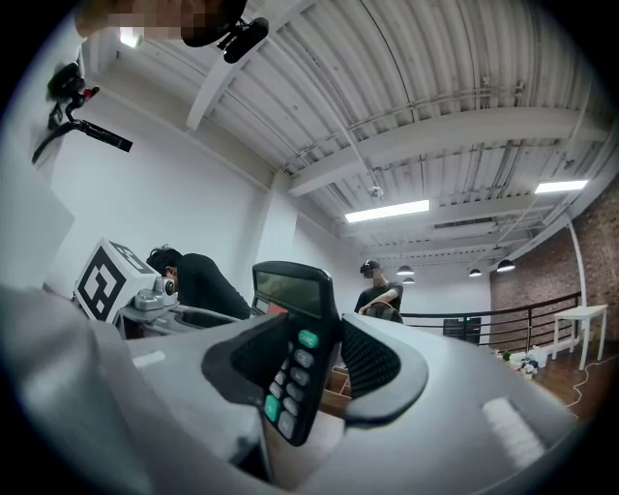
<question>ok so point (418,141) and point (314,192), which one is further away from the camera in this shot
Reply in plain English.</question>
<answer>Looks like point (314,192).</answer>
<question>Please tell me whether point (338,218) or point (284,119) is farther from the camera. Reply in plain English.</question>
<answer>Point (338,218) is further.</answer>
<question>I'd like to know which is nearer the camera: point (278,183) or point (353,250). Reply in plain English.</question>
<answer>That's point (278,183).</answer>
